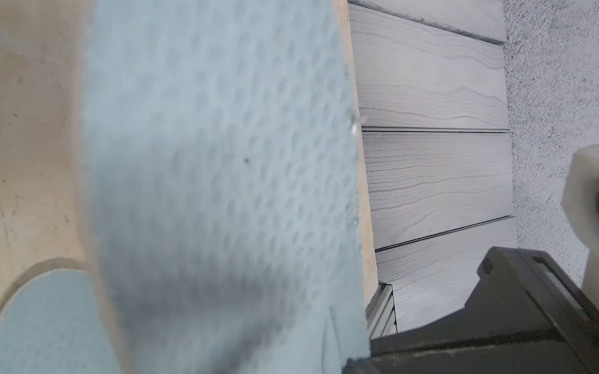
Looking at the spot at pixel (502, 272) and the spot at pixel (577, 206), the one further back is the spot at pixel (502, 272).
The camera's distance to the spot at pixel (503, 216) comes out to 27.1 inches.
From the camera's viewpoint, the farther of the spot at pixel (43, 250) and the spot at pixel (573, 95) is the spot at pixel (573, 95).
Seen from the camera, the spot at pixel (445, 73) lies at a depth of 25.1 inches.
The distance from the camera to the spot at pixel (9, 371) is 5.6 inches.
